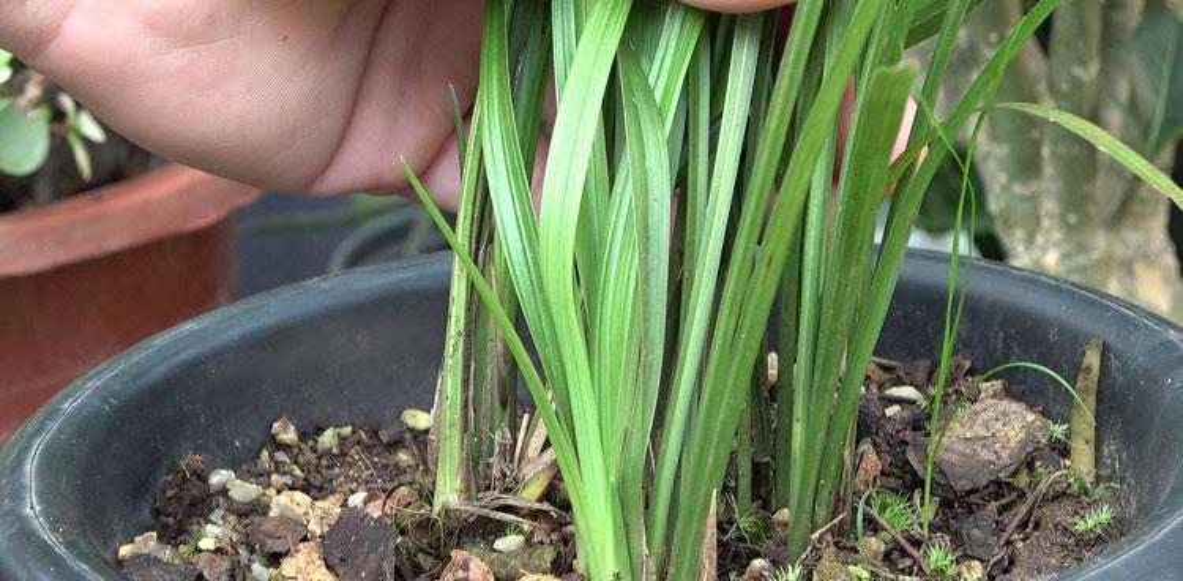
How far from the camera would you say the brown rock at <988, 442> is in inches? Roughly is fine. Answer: 16 inches.
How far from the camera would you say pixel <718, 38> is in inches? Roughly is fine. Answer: 15 inches.
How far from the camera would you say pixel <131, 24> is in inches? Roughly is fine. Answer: 18 inches.
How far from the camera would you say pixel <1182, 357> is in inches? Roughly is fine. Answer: 16 inches.
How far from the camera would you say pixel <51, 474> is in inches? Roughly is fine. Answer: 15 inches.
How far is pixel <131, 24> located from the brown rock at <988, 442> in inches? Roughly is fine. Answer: 8 inches.
